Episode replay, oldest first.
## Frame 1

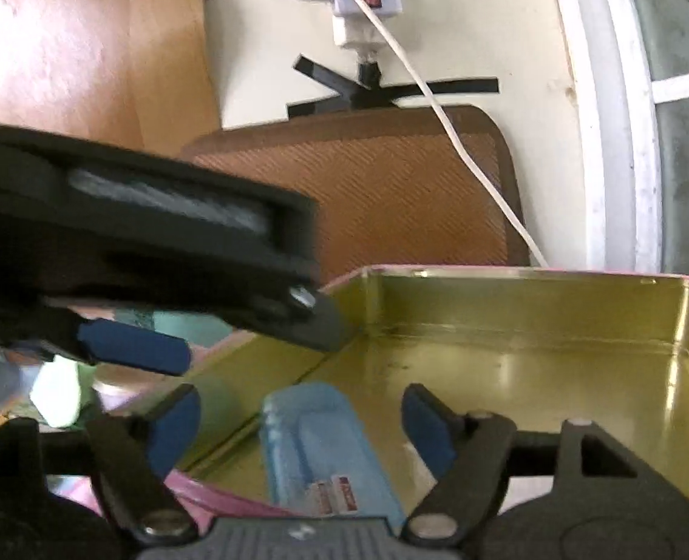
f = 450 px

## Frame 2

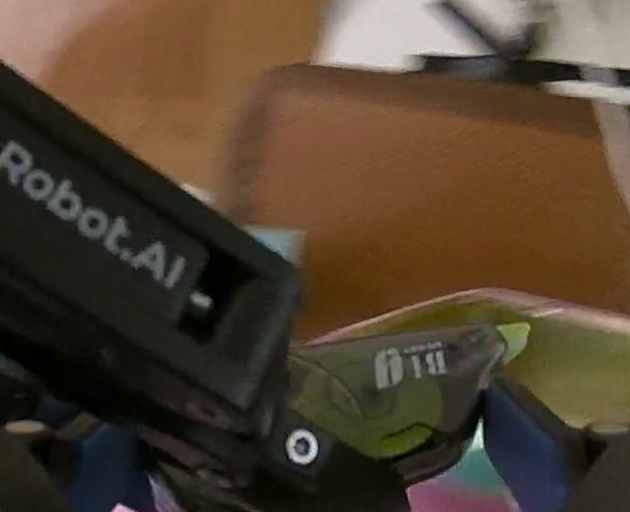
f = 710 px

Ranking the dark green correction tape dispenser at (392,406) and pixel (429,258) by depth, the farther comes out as pixel (429,258).
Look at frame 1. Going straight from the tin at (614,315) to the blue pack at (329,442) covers 27.2 cm.
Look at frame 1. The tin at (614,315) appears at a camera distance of 33.1 cm.
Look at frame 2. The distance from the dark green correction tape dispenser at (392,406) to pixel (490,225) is 43.0 cm.
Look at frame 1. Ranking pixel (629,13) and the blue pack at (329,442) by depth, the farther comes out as pixel (629,13).
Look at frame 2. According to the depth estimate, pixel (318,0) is 54.9 cm from the camera.
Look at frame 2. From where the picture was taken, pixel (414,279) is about 55.3 cm away.
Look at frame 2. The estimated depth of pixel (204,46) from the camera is 56.5 cm.
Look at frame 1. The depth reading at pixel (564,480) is 6.7 cm.
